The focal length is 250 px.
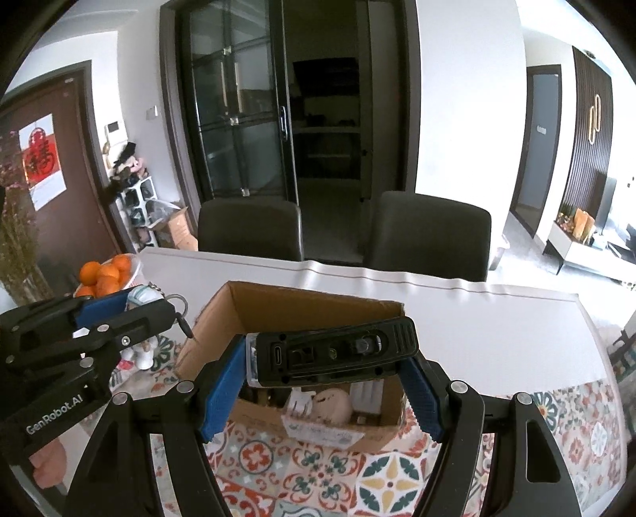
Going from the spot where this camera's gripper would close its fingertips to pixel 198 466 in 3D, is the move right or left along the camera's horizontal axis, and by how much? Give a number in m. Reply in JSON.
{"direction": "left", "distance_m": 0.033}

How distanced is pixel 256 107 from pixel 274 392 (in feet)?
4.835

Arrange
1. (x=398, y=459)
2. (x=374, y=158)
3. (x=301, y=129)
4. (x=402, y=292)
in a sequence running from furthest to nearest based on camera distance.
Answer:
(x=301, y=129) > (x=374, y=158) > (x=402, y=292) > (x=398, y=459)

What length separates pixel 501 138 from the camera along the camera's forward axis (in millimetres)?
867

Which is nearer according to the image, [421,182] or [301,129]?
[421,182]

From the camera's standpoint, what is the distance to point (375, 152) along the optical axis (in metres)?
1.318

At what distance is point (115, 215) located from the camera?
4.683 feet

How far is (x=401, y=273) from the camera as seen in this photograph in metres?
0.544

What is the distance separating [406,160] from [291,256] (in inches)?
35.34

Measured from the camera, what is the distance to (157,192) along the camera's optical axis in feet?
5.180

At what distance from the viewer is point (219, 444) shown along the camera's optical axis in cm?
26.9

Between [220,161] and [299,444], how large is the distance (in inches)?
66.26

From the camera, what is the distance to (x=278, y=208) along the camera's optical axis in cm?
62.2

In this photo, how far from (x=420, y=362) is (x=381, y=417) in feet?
0.808

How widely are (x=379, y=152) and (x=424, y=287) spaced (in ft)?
3.645

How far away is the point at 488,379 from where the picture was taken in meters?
0.317

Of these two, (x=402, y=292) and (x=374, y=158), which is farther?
(x=374, y=158)

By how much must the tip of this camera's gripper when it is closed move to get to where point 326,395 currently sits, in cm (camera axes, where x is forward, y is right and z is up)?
(15.4, 0.6, -11.6)

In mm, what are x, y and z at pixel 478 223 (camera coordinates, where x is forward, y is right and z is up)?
(593, 452, 145)

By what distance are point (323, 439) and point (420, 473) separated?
0.503ft

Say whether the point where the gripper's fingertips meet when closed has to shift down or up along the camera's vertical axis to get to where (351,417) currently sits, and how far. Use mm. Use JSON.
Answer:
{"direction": "down", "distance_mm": 152}

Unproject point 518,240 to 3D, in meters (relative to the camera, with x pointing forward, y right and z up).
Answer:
(2.013, 2.148, 0.365)

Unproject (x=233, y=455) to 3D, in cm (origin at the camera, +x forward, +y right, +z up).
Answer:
(25.8, -12.3, -25.4)

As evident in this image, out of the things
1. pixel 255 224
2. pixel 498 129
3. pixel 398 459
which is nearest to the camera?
pixel 398 459

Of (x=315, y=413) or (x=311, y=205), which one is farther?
(x=311, y=205)

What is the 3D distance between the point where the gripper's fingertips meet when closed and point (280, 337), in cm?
2.9

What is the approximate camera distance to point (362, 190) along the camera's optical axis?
1.526 m
